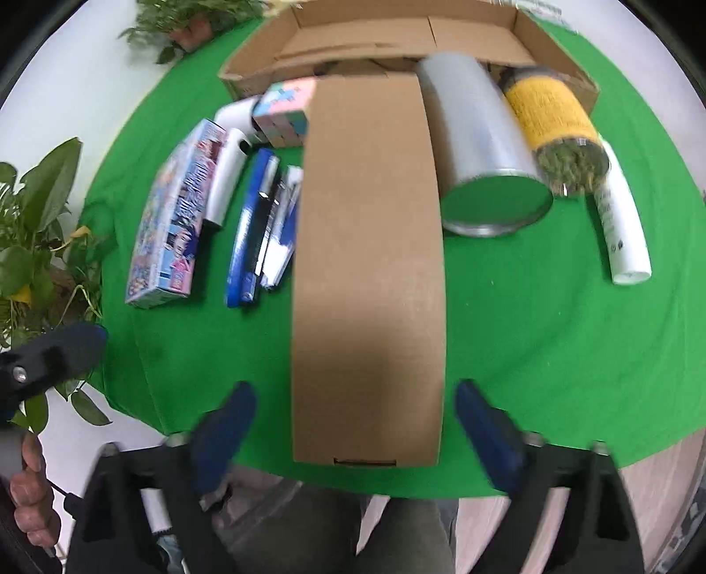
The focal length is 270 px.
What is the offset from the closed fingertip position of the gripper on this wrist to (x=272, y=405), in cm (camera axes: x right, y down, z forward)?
(-7.2, 5.2, 8.6)

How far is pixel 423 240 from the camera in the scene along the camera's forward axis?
0.125m

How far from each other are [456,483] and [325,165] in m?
0.245

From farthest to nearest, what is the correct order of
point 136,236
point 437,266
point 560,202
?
1. point 136,236
2. point 560,202
3. point 437,266

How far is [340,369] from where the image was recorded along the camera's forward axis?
4.86 inches

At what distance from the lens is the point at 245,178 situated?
24.8 centimetres

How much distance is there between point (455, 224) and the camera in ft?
0.599

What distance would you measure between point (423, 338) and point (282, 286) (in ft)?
0.450

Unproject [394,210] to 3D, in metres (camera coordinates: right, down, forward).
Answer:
(0.020, -0.047, 0.129)

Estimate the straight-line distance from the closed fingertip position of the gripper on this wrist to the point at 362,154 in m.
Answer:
0.120

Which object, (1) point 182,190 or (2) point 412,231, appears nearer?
(2) point 412,231

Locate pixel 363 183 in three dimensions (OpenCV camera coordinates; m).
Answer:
(0.005, -0.064, 0.132)

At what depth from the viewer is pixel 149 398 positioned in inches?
10.25

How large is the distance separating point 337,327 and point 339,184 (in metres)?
0.075

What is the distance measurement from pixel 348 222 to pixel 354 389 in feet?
0.265

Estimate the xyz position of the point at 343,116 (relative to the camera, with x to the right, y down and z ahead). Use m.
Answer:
(-0.007, -0.116, 0.139)

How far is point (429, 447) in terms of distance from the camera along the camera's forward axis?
0.114m

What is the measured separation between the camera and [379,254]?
12.7cm

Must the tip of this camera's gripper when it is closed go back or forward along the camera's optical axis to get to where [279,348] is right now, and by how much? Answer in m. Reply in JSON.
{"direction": "forward", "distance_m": 0.086}

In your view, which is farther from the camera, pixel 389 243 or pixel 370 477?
pixel 370 477

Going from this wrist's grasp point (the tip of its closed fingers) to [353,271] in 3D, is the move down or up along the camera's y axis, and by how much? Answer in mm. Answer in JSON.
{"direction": "up", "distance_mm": 52}

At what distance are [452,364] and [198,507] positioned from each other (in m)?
0.177

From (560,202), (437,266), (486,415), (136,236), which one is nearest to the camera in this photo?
(486,415)

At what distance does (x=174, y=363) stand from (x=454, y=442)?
29.2cm

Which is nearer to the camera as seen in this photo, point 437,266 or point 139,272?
point 437,266

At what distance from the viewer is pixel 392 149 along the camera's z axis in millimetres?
133

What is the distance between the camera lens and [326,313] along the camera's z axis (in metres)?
0.127
